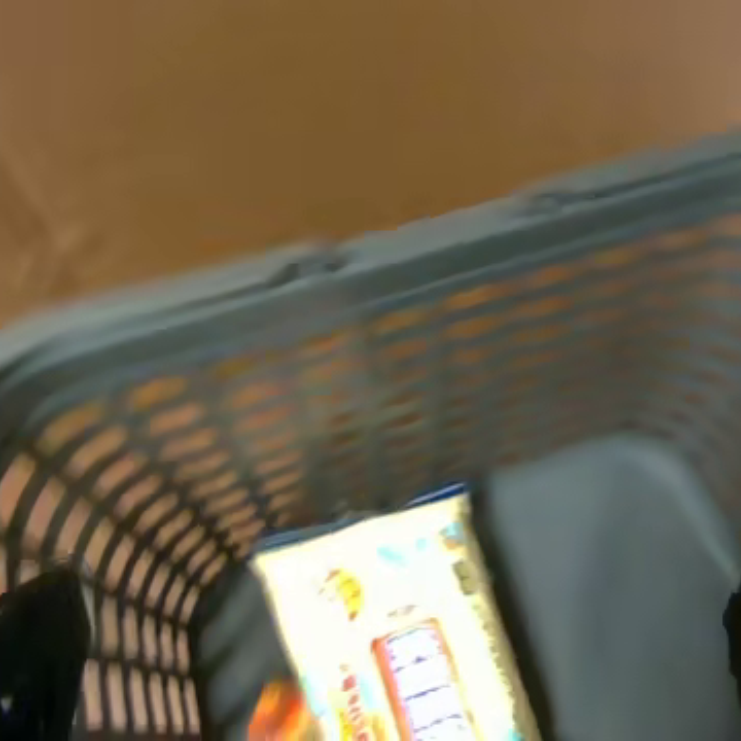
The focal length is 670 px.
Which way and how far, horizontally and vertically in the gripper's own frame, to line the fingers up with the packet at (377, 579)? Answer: Left: 1.4 centimetres, down: 20.1 centimetres.
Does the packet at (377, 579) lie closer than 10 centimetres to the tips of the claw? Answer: No.
